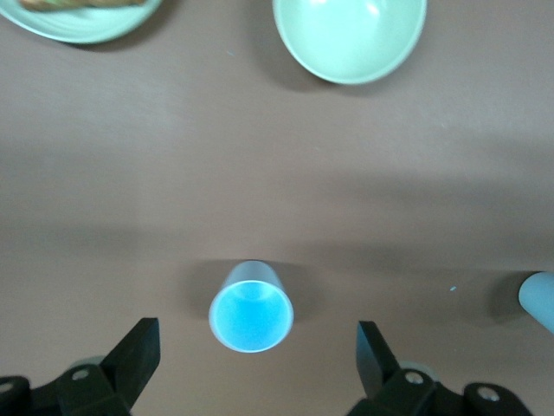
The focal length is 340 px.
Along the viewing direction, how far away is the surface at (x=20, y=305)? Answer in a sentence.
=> The surface at (x=20, y=305) sits 39.4 centimetres from the camera.
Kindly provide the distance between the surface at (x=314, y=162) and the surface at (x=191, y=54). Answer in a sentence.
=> distance from the surface at (x=314, y=162) to the surface at (x=191, y=54) is roughly 17.2 centimetres
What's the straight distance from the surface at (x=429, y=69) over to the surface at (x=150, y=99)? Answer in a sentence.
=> A straight line from the surface at (x=429, y=69) to the surface at (x=150, y=99) would be 30.1 centimetres long.
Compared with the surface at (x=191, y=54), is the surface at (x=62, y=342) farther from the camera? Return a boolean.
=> true
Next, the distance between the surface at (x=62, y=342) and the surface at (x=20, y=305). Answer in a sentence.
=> Between the surface at (x=62, y=342) and the surface at (x=20, y=305), the distance is 6.6 centimetres.
